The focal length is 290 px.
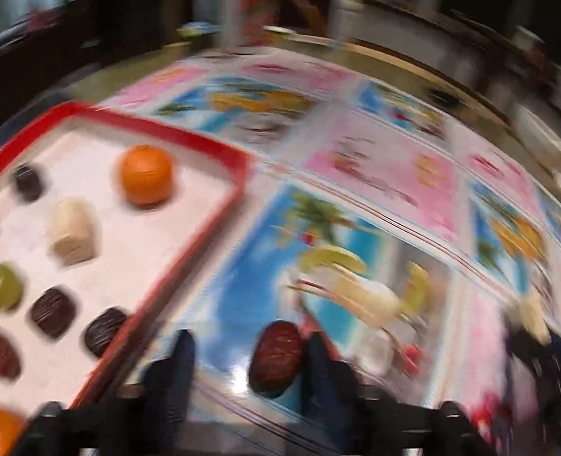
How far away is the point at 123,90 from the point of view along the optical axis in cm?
26.8

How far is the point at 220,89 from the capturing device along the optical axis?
27.6 centimetres

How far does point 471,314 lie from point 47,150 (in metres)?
0.357

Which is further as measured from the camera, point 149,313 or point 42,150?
point 42,150

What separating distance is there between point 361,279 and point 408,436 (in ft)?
0.326

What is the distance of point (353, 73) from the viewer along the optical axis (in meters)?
0.373

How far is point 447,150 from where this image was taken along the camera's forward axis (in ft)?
0.899

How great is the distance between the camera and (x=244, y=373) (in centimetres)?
11.4

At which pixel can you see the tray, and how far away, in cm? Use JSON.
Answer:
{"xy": [162, 136], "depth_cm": 17.3}

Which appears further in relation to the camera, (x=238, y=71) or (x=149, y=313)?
(x=238, y=71)

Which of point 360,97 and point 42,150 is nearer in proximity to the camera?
point 42,150

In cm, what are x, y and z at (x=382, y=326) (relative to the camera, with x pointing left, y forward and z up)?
(-5.5, 13.7, -5.0)

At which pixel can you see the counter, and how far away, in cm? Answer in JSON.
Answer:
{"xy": [384, 192], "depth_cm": 20.3}

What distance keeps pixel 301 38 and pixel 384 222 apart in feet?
1.733

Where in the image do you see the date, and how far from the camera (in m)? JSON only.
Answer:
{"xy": [276, 358], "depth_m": 0.100}

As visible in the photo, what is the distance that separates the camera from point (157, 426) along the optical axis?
58 millimetres

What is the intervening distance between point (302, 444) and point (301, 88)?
1.067 feet

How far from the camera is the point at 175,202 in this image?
164mm

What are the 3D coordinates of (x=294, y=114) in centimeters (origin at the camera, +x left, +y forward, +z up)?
(-1.5, 25.6, 10.9)

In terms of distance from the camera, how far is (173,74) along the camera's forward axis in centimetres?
29.8
